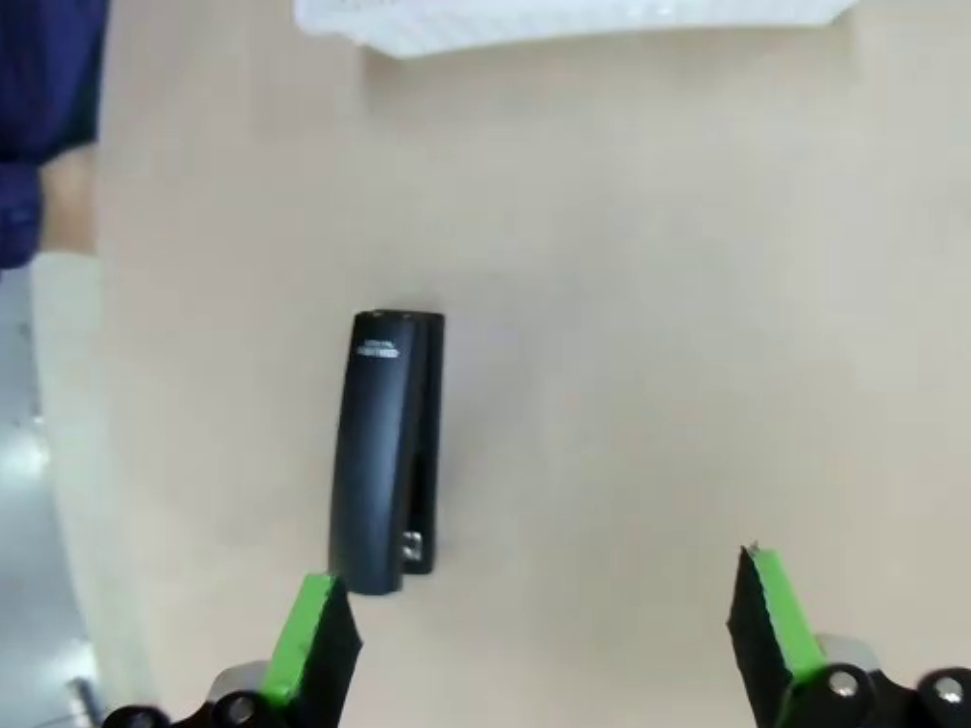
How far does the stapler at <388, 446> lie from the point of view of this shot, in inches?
10.5 in
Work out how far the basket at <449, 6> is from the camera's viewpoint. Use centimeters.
21.6 cm
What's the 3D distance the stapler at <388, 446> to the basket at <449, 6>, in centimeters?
16.5 cm
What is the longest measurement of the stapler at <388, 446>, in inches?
4.5 in
